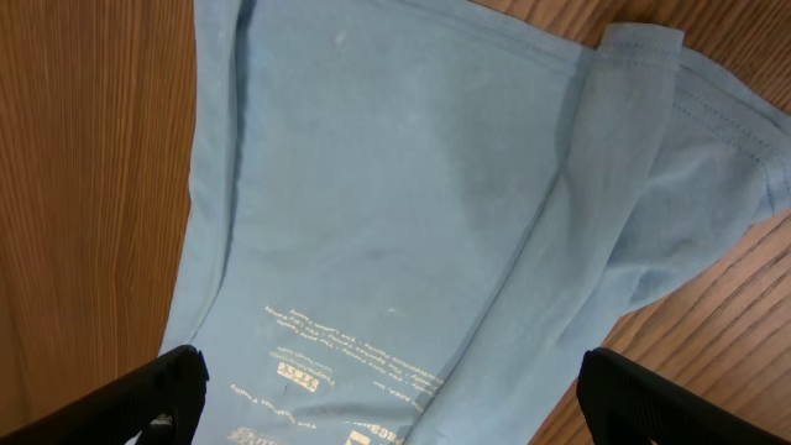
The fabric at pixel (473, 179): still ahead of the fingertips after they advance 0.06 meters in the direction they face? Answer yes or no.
Yes.
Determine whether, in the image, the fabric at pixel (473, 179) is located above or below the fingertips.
Above.
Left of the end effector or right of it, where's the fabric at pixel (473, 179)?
Right.
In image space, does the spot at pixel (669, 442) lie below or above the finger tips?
Below.
